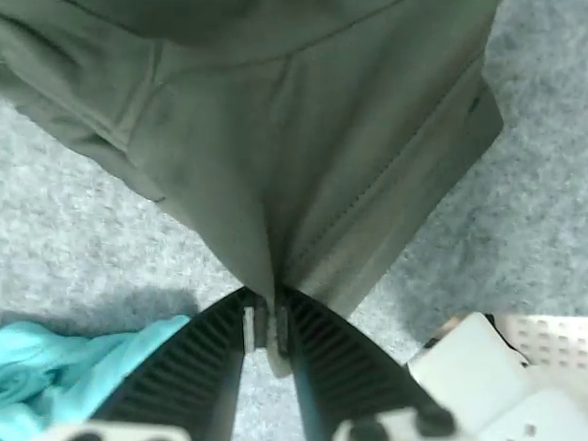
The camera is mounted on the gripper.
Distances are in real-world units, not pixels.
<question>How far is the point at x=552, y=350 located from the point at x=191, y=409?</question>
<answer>Going straight from the point at x=552, y=350 to the point at x=191, y=409 covers 20.3 cm.</answer>
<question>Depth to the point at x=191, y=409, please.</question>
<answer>From the lens, the point at x=191, y=409 is about 8.3 cm away.</answer>
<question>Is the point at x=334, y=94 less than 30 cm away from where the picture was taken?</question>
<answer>yep</answer>
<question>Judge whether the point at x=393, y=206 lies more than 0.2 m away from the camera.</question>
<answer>nope</answer>
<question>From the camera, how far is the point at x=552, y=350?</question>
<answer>The point at x=552, y=350 has a depth from the camera of 21.7 cm.</answer>
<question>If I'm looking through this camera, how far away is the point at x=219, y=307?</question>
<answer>Seen from the camera, the point at x=219, y=307 lies at a depth of 11.6 cm.</answer>
